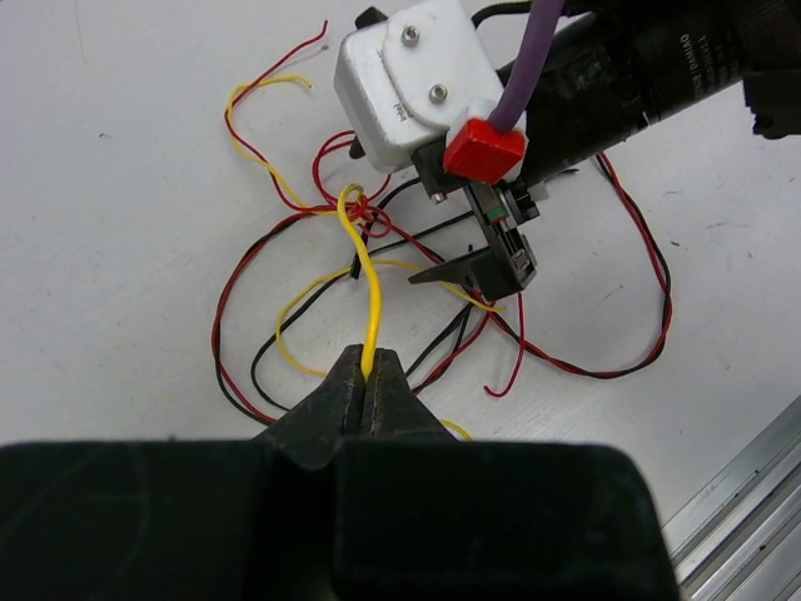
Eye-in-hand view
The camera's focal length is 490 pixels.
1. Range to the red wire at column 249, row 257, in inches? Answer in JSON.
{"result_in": 15.7}
